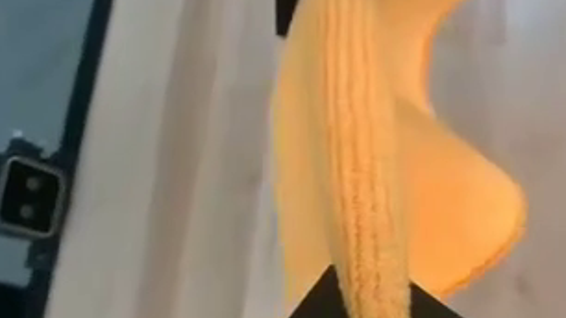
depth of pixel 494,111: 30.2 cm
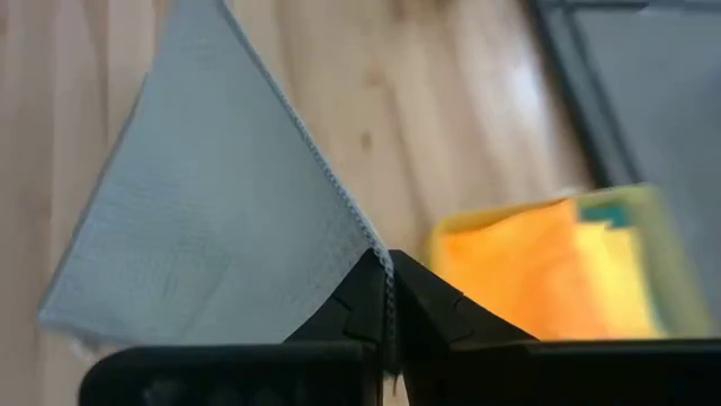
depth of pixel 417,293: 7.7 cm
